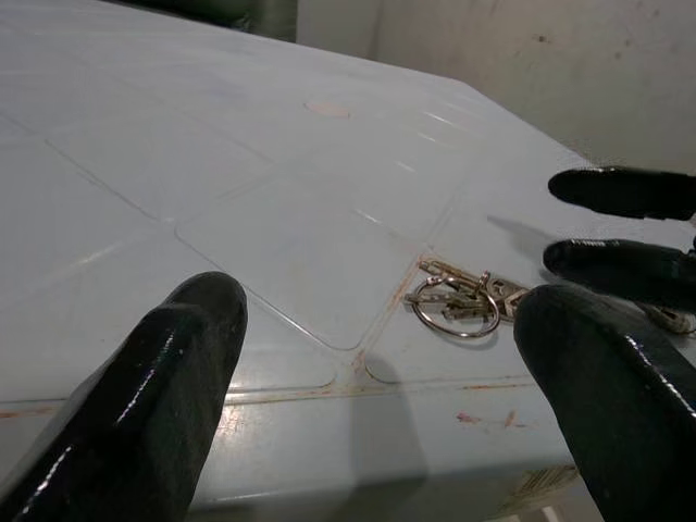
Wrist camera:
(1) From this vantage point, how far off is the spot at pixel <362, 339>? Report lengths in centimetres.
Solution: 17.8 cm.
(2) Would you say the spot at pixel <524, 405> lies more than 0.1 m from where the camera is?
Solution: Yes.
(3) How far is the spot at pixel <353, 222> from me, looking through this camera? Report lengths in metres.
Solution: 0.263 m.
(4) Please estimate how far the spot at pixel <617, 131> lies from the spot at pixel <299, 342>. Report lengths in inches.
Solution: 35.2 in.
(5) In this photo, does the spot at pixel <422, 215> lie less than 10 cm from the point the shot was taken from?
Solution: No.
